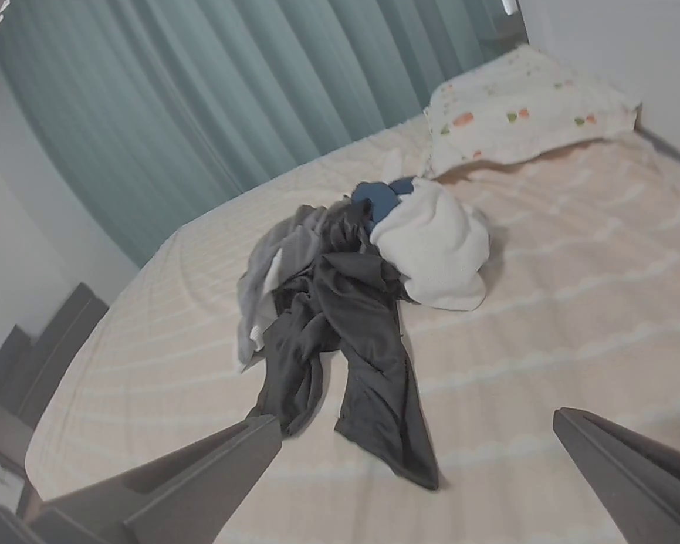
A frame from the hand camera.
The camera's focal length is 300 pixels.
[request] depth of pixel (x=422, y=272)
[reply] ~0.337 meters
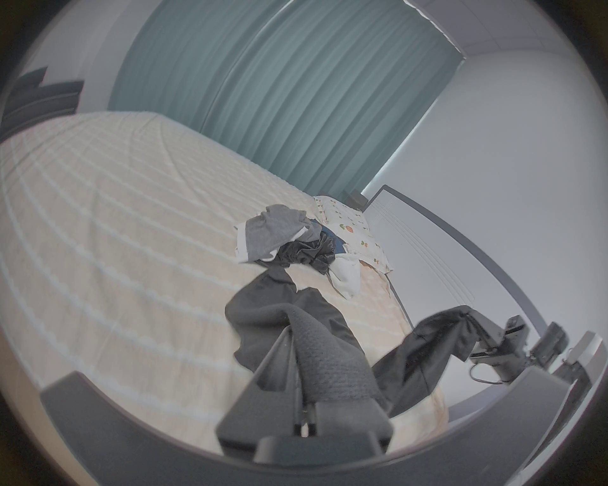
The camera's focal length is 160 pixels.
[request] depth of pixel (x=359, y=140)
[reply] ~1.368 meters
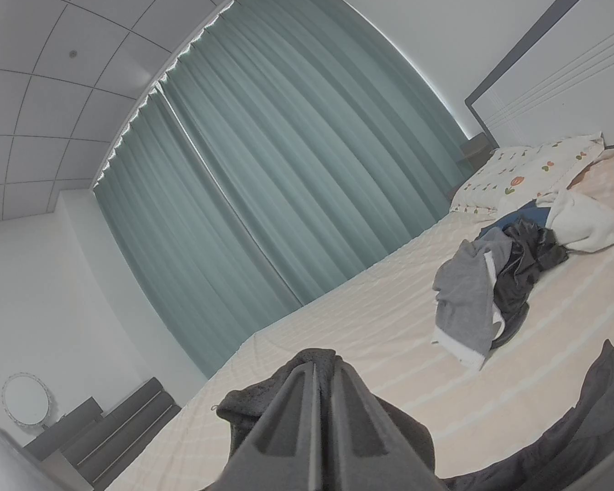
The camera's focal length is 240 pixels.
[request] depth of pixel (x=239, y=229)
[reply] ~1.907 meters
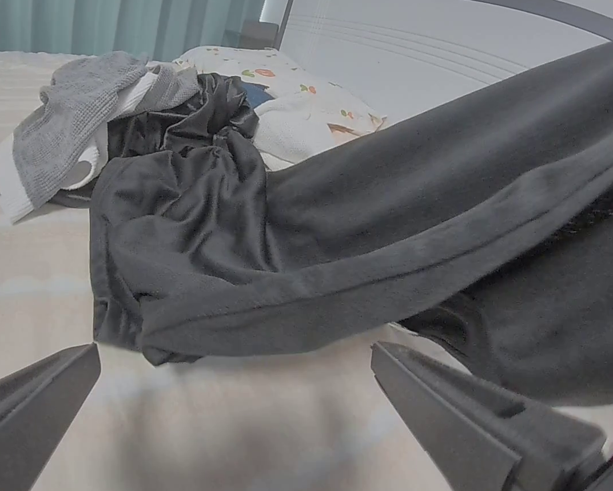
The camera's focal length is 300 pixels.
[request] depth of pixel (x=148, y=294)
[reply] ~0.164 meters
